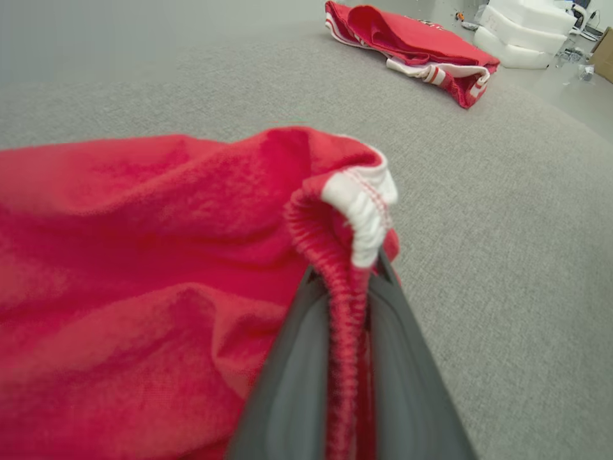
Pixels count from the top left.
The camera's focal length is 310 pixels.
### pixel <462, 15> further from lens than pixel <435, 91>
Yep.

### Please compare pixel <423, 298> and pixel <405, 73> and say which is nearer to the camera.
pixel <423, 298>

### Which is closest to the camera between pixel <531, 444> and pixel <495, 151>?
pixel <531, 444>

### How far from the camera would you say pixel <168, 267> is in m?
0.140

